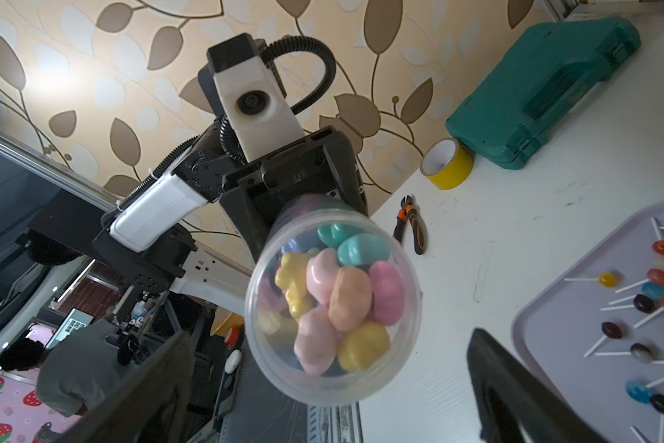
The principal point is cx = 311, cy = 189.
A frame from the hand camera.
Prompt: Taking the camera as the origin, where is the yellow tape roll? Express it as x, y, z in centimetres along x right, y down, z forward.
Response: (23.6, -3.5, 53.0)

